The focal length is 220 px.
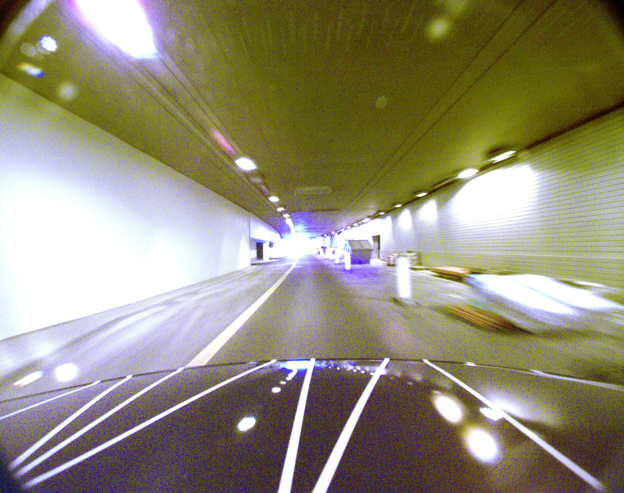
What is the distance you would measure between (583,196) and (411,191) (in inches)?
262

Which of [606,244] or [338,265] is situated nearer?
[606,244]

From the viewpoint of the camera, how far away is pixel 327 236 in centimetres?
5581

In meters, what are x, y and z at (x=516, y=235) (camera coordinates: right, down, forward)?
(6.76, -0.44, 7.29)

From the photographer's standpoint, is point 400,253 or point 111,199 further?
point 400,253

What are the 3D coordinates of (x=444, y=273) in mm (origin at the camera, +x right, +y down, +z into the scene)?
(5550, 1047, 9298)

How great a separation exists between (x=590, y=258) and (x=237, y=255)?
14886mm

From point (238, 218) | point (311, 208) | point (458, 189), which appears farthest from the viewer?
point (311, 208)

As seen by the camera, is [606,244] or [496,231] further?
[496,231]

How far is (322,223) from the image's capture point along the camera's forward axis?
88.5 ft

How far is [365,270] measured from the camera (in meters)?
14.3

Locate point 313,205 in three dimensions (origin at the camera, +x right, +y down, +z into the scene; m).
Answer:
(0.04, -2.90, 14.58)

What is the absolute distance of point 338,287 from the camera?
8.89 metres

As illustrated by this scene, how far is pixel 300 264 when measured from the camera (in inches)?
806

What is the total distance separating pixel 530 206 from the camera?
6.79 meters

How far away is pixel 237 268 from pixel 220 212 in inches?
165

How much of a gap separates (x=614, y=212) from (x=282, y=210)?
1395cm

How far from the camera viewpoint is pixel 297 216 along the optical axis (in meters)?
19.9

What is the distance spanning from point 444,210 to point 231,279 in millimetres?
11699

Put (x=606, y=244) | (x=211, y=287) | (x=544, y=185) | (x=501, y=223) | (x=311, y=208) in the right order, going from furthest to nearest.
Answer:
(x=311, y=208) > (x=211, y=287) > (x=501, y=223) > (x=544, y=185) > (x=606, y=244)

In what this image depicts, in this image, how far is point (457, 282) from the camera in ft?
27.9

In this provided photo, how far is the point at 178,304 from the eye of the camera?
22.5ft

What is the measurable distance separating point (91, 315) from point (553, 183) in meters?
12.2
